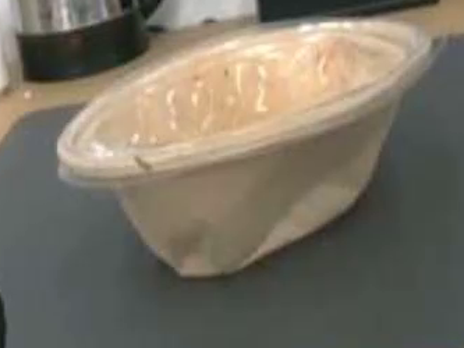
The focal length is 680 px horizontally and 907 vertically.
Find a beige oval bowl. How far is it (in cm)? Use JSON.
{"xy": [245, 139], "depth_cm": 29.2}
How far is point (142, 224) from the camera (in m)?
0.339
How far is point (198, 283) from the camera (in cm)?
35.5
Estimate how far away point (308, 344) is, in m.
0.297
